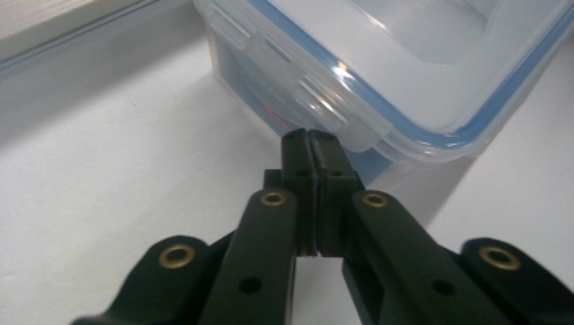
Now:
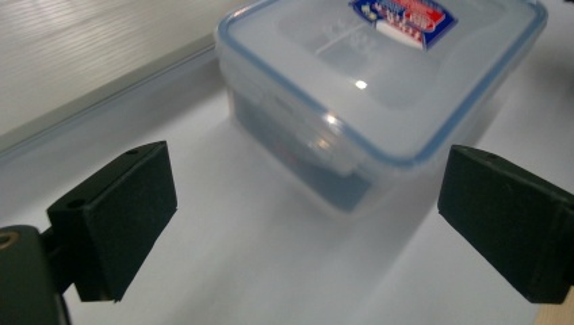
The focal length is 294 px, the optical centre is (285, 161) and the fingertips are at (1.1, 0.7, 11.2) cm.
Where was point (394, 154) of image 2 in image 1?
[428, 128]
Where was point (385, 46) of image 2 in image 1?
out of view
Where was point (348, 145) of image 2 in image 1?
[366, 111]
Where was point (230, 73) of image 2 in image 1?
[206, 8]
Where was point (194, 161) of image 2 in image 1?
[166, 125]
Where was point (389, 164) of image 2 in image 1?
[421, 140]
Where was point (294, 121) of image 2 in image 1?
[292, 74]
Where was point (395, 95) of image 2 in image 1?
[430, 47]
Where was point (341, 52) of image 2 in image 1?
out of view
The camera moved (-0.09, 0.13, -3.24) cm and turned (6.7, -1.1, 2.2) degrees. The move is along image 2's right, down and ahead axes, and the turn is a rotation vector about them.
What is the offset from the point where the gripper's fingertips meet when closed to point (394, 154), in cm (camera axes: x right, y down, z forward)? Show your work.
In image 1: (428, 128)
Lens distortion: small
With the camera's turn undone = (428, 128) rotated by (-6.7, 1.1, -2.2) degrees = (433, 157)
Shift in x = 433 - 394 = 39 px
Pixels from centre = 433 - 285 = 148 px
Depth = (focal length * move right - pixels from centre * move ahead) / shift = (294 * (-0.09) - 148 * (-3.24)) / 39 = (-26.46 - (-479.52)) / 39 = 453.06 / 39 = 11.6 cm
Right of the camera = (x - centre x) * depth / focal length = (394 - 285) * 11.6 / 294 = 4.3 cm
Down from the camera = (y - centre y) * depth / focal length = (154 - 161) * 11.6 / 294 = -0.3 cm
From the fingertips = (right, down, depth) - fingertips = (4.3, -0.3, 11.6) - (1.1, 0.7, 11.2) = (3.2, -1.0, 0.4) cm
Between the fingers? maybe
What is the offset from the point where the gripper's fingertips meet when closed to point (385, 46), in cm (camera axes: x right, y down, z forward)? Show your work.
In image 1: out of view, so can't triangulate
Estimated depth ~ 14.9 cm
Right of the camera = (x - centre x) * depth / focal length = (385 - 285) * 14.9 / 294 = 5.1 cm
Down from the camera = (y - centre y) * depth / focal length = (46 - 161) * 14.9 / 294 = -5.8 cm
From the fingertips = (right, down, depth) - fingertips = (5.1, -5.8, 14.9) - (1.1, 0.7, 11.2) = (4.0, -6.5, 3.7) cm
Between the fingers? no
